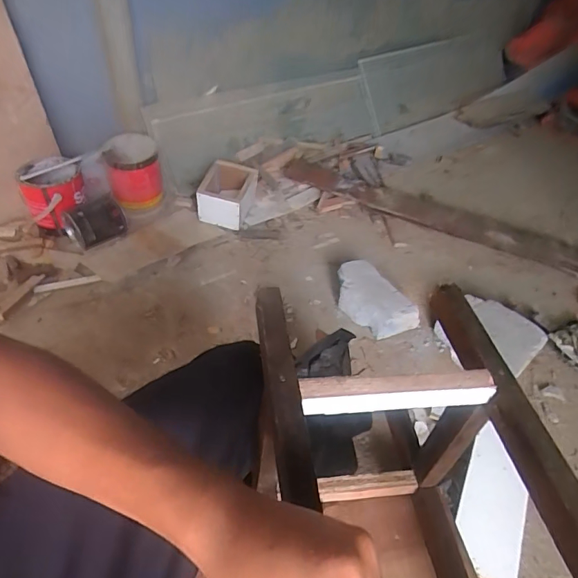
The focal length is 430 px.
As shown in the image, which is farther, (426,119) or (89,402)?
(426,119)

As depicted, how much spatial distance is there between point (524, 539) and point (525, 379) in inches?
13.11

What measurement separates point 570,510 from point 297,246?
975mm

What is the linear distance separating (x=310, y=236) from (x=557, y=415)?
74.7cm

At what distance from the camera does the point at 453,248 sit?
50.27 inches

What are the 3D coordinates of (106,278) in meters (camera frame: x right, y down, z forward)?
(-0.446, -0.025, 1.061)

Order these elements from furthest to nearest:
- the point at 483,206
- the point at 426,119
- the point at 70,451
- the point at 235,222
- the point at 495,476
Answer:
the point at 426,119, the point at 483,206, the point at 235,222, the point at 495,476, the point at 70,451

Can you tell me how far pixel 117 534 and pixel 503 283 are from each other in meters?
1.15

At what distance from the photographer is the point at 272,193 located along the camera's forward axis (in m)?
1.43

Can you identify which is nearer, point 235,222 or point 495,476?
point 495,476

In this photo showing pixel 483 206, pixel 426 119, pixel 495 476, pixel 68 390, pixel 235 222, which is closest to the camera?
pixel 68 390

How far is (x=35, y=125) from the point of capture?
1101mm

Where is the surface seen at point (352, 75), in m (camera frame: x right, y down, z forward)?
(0.264, -0.884, 1.791)

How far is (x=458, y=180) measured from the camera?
157.1cm

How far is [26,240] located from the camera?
1.11m

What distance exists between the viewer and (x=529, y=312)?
3.522ft

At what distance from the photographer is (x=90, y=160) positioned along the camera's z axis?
48.29 inches

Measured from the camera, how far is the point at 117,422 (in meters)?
0.30

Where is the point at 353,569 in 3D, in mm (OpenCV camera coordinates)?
(29, 127, 196)

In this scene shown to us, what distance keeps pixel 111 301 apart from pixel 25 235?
34.6 cm

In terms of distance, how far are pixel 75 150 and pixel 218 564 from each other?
1.57m

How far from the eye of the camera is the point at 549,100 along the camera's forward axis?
2.09m

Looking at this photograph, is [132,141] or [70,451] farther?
[132,141]
